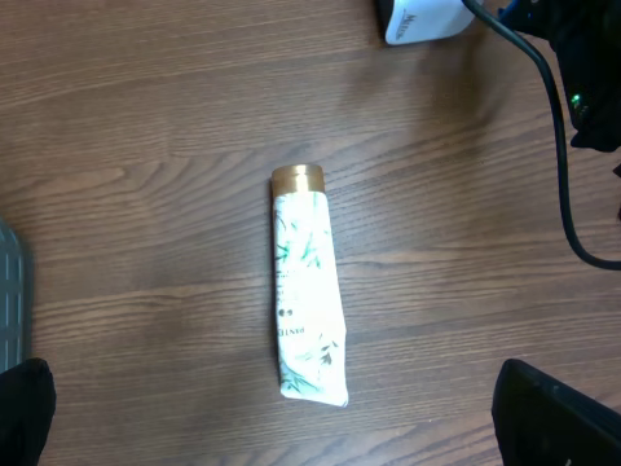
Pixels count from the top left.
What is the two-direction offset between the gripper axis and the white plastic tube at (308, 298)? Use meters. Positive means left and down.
[-0.04, 0.13]
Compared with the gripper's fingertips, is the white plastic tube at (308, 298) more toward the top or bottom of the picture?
top
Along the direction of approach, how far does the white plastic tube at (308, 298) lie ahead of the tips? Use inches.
9
